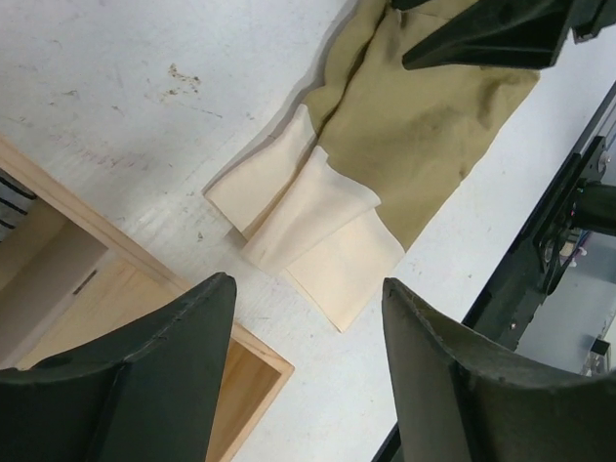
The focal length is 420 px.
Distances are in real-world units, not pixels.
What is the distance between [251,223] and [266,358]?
0.07 meters

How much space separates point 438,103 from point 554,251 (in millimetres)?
327

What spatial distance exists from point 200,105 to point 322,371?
0.20 meters

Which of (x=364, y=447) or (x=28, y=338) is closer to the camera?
(x=28, y=338)

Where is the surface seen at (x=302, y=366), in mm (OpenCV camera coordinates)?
(-4, 94, 291)

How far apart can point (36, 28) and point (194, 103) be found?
0.06 m

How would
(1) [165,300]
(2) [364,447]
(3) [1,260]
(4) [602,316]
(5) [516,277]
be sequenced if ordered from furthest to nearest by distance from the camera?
(4) [602,316], (5) [516,277], (2) [364,447], (1) [165,300], (3) [1,260]

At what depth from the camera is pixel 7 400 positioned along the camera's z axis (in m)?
0.05

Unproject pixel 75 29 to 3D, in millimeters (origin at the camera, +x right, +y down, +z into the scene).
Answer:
(-88, -76, 162)

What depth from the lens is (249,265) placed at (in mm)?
240

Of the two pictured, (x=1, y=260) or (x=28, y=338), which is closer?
(x=28, y=338)

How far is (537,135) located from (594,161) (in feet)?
0.58

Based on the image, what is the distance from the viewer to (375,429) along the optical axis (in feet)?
1.23

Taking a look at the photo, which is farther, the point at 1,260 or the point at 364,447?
the point at 364,447

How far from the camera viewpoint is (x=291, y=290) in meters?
0.27

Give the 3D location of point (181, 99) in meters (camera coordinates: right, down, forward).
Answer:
(-0.057, -0.060, 0.193)

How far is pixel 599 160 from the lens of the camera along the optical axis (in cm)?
56.0

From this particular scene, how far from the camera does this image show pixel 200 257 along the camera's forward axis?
0.720 feet

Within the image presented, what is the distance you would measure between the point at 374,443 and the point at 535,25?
0.35m

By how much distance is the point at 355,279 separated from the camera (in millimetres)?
295

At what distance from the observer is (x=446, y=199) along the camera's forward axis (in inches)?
13.11

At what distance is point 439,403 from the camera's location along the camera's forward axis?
7.3cm

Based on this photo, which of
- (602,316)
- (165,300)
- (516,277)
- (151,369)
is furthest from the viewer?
(602,316)
